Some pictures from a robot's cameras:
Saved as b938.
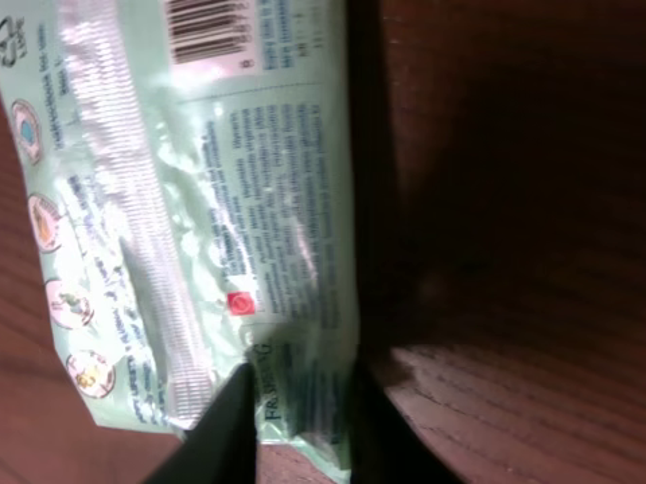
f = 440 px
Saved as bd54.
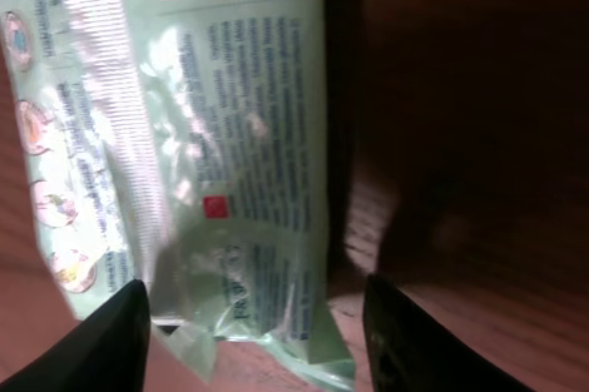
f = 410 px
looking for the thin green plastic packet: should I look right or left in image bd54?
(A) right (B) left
B

